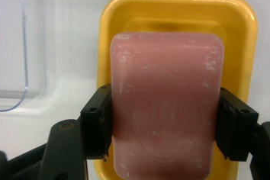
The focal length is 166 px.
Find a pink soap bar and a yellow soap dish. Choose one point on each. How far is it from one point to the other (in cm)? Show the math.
Pink soap bar: pixel (167, 100), depth ≈ 6.8 cm
Yellow soap dish: pixel (245, 43), depth ≈ 9.6 cm
Gap across the image ≈ 5.9 cm
Depth gap = 9.6 − 6.8 = 2.8 cm
Distance = √(gap across the image² + depth gap²) = √(5.9² + 2.8²) = 6.5 cm
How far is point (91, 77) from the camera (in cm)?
14.3
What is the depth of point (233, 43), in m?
0.105
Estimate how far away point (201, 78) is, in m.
0.067
